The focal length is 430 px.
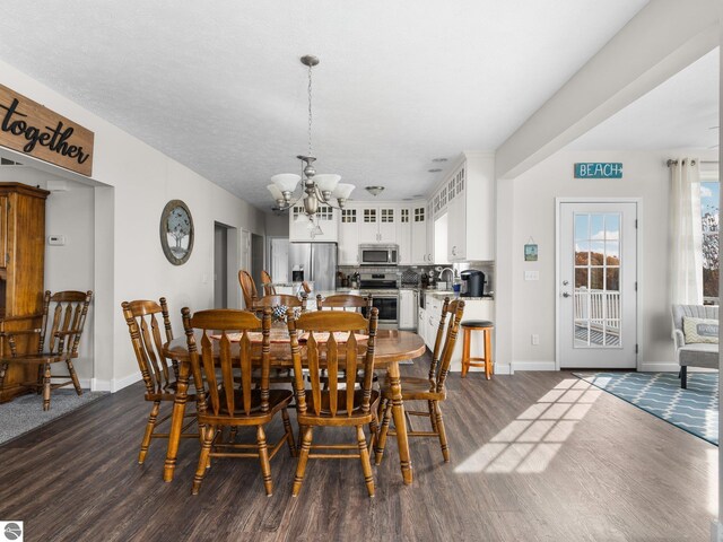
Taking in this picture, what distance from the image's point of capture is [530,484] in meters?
2.39

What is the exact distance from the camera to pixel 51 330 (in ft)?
14.1

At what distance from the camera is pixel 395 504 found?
218 centimetres

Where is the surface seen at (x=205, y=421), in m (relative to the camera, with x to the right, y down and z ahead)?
(-0.83, 0.80, 2.30)

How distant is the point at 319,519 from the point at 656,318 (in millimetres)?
4806

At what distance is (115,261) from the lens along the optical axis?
4.23 meters

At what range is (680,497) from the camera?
2256mm

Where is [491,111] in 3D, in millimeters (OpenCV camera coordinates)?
(1149, -1408, 3811)

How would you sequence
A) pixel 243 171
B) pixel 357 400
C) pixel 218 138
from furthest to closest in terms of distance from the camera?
pixel 243 171
pixel 218 138
pixel 357 400

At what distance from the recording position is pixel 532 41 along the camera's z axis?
8.73 feet

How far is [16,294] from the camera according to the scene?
4.02m

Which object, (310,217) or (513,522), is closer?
(513,522)

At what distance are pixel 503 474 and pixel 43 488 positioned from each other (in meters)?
2.53

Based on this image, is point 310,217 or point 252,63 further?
point 310,217

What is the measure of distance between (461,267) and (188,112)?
177 inches

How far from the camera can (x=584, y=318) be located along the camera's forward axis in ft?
16.9

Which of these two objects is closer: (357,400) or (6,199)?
(357,400)

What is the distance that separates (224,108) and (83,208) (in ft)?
6.11

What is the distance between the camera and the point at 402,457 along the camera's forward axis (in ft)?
7.81

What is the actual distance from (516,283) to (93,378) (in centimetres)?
469

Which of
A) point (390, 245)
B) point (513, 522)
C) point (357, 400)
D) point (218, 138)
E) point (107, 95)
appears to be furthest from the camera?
point (390, 245)

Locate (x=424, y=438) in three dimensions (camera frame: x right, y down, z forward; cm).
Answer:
(44, 118, 304)

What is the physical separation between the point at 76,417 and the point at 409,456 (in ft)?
8.97
